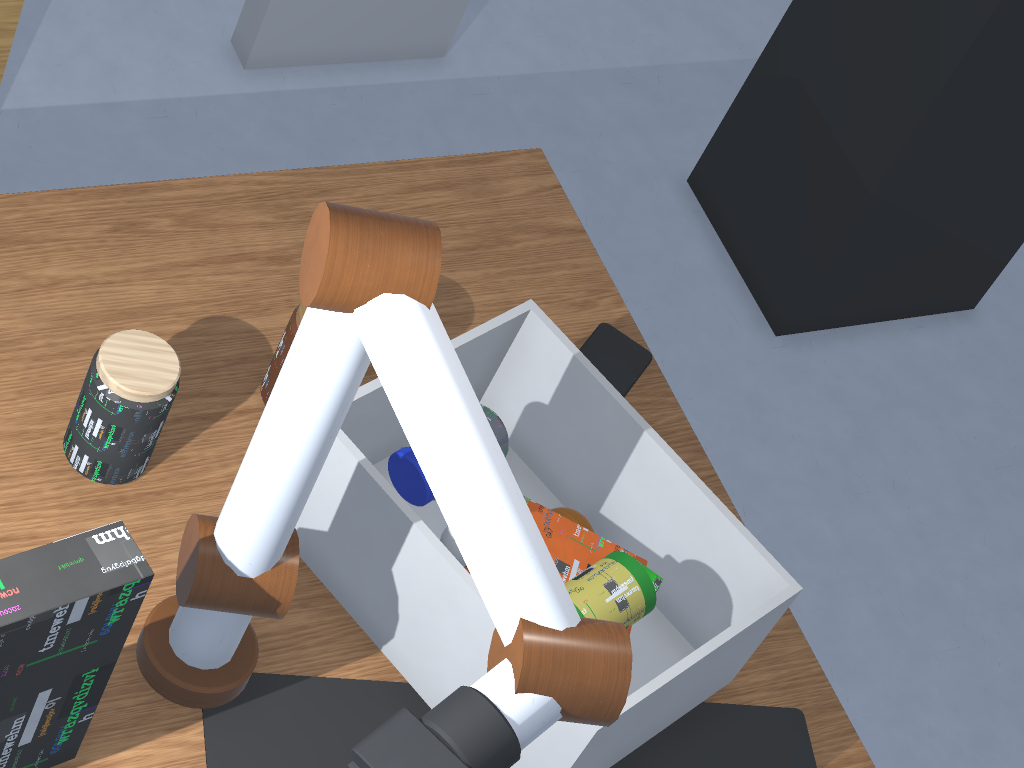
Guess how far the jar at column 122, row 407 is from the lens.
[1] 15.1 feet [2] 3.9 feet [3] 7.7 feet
[3] 7.7 feet
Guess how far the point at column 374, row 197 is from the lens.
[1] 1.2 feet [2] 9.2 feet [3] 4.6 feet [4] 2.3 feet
[2] 9.2 feet
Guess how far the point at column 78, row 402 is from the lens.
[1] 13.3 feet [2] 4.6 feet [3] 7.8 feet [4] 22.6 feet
[3] 7.8 feet
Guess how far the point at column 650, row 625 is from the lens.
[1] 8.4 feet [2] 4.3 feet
[1] 8.4 feet
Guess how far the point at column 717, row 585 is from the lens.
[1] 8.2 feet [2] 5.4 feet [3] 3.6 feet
[1] 8.2 feet
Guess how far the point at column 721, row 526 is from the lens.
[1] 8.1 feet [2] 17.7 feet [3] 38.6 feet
[1] 8.1 feet
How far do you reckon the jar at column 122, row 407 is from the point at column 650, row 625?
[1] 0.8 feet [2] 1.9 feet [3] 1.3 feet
[2] 1.9 feet
